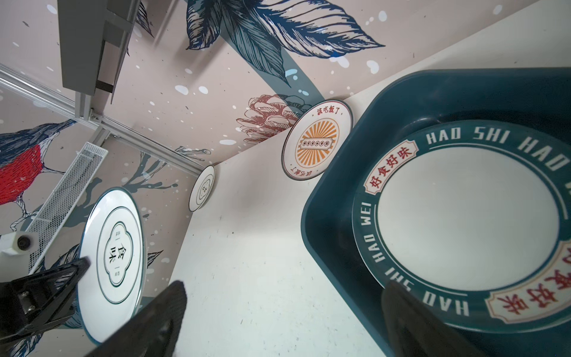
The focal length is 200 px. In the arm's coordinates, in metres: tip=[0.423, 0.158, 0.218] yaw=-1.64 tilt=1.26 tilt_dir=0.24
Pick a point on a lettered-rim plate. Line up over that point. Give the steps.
Lettered-rim plate: pixel (512, 140)
Where the gripper would land: (414, 319)
Error right in the picture: about 0.138 m
Error up in the picture: about 0.111 m
Picture right, in the arm's axes = (cos(yaw), sin(yaw)) = (cos(-1.64), sin(-1.64)) = (-0.069, -0.998)
Picture up, in the arm's axes = (-sin(yaw), cos(yaw)) = (0.998, -0.069)
Move = error right * picture right + error up * picture up = 0.138 * (-0.069, -0.998) + 0.111 * (0.998, -0.069) = (0.101, -0.145) m
Target = tip + move = (0.423, 0.158) + (0.101, -0.145) = (0.524, 0.013) m
Distance to move = sqrt(0.101^2 + (-0.145)^2) = 0.177 m
Lined up before moving (within 0.02 m)? 0.177 >= 0.02, so no
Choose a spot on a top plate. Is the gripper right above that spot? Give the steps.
Top plate: pixel (320, 131)
Where the gripper would land: (414, 319)
Error right in the picture: about -0.063 m
Error up in the picture: about 0.314 m
Picture right, in the arm's axes = (cos(yaw), sin(yaw)) = (cos(-1.64), sin(-1.64)) = (-0.069, -0.998)
Picture up, in the arm's axes = (-sin(yaw), cos(yaw)) = (0.998, -0.069)
Move = error right * picture right + error up * picture up = -0.063 * (-0.069, -0.998) + 0.314 * (0.998, -0.069) = (0.318, 0.041) m
Target = tip + move = (0.423, 0.158) + (0.318, 0.041) = (0.741, 0.199) m
Distance to move = sqrt(0.318^2 + 0.041^2) = 0.321 m
Lined up (within 0.02 m)? 0.321 >= 0.02, so no
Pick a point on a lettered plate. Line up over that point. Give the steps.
Lettered plate: pixel (462, 201)
Where the gripper would land: (414, 319)
Error right in the picture: about 0.085 m
Error up in the picture: about 0.078 m
Picture right, in the arm's axes = (cos(yaw), sin(yaw)) = (cos(-1.64), sin(-1.64)) = (-0.069, -0.998)
Picture up, in the arm's axes = (-sin(yaw), cos(yaw)) = (0.998, -0.069)
Move = error right * picture right + error up * picture up = 0.085 * (-0.069, -0.998) + 0.078 * (0.998, -0.069) = (0.072, -0.090) m
Target = tip + move = (0.423, 0.158) + (0.072, -0.090) = (0.495, 0.068) m
Distance to move = sqrt(0.072^2 + (-0.090)^2) = 0.115 m
Lined up before moving (within 0.02 m)? 0.115 >= 0.02, so no
